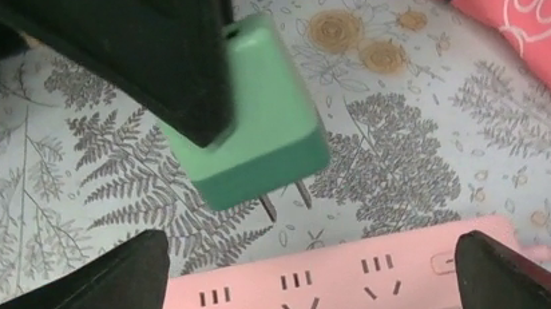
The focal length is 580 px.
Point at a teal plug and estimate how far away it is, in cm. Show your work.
Position in the image: (272, 150)
Opposite edges: (179, 162), (308, 93)
Size in the image = √((308 − 179)² + (162 − 93)²) = 146 px
True size ≈ 4.0 cm
Depth = focal length × true size ÷ size in the image = 580 × 4.0 ÷ 146 = 15.9 cm
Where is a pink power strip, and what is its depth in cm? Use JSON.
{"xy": [357, 286], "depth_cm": 29.1}
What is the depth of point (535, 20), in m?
0.35
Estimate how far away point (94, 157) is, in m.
0.37
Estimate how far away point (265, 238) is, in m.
0.34
